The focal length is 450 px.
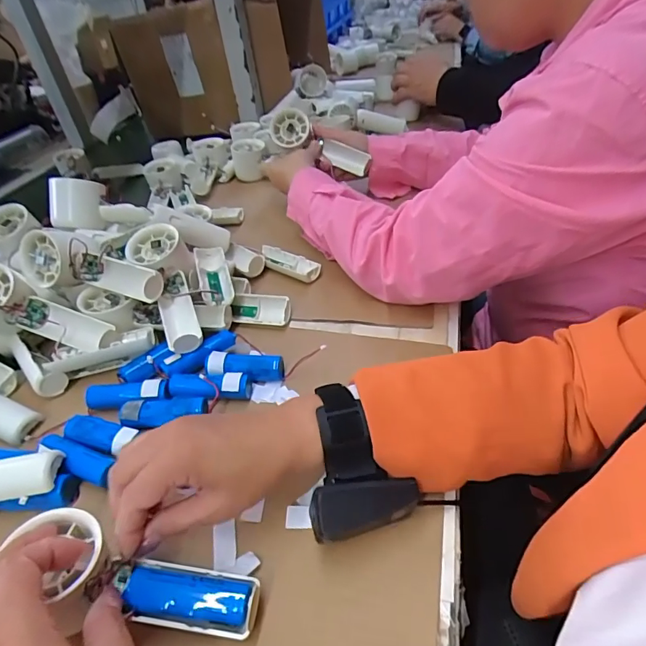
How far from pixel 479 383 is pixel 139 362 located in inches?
12.08

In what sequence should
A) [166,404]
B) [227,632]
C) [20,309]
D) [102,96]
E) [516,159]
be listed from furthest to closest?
[102,96], [20,309], [166,404], [516,159], [227,632]

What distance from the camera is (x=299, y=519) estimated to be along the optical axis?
1.045 ft

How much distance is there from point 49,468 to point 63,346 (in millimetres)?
141

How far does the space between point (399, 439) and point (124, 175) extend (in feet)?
2.63

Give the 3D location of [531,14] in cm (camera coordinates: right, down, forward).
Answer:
(18.4, -27.2, 39.5)

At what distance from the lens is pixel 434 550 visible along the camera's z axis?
298 millimetres

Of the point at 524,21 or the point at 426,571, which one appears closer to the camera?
the point at 426,571

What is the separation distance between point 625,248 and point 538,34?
229 mm

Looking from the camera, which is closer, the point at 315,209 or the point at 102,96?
the point at 315,209

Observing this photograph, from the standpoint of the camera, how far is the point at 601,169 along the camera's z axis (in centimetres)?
31.0

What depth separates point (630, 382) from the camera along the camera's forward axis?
27.7 centimetres

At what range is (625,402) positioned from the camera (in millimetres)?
278

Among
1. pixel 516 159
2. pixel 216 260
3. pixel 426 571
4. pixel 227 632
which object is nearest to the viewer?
pixel 227 632

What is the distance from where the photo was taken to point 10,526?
332 millimetres

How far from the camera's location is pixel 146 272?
16.90 inches

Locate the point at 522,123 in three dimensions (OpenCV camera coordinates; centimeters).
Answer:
(14.6, -14.6, 32.9)

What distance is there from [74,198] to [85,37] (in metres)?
0.88

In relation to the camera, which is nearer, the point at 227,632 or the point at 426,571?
the point at 227,632

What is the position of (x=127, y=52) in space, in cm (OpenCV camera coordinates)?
(-39.6, -54.9, 90.9)

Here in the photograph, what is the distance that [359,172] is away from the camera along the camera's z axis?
649 millimetres

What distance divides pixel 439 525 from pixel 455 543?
0.01 meters

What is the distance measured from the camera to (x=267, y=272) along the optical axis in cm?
54.9
